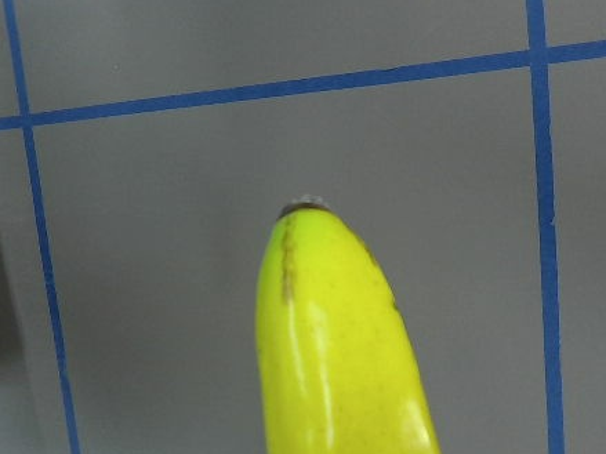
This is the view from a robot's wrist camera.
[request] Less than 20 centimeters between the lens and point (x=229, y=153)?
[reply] no
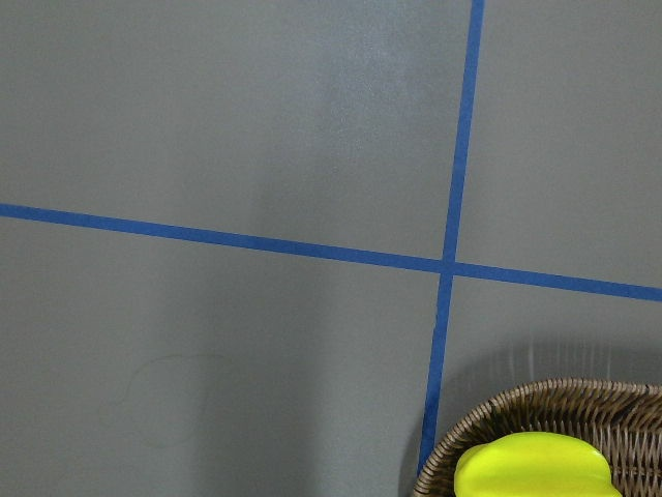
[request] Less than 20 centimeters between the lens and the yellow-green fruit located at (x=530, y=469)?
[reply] no
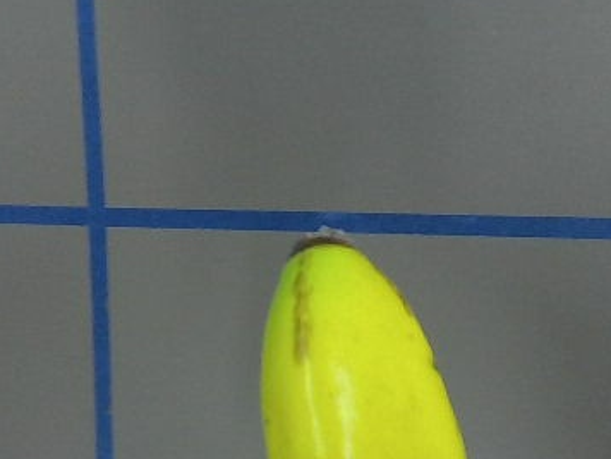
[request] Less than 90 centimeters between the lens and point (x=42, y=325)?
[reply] yes
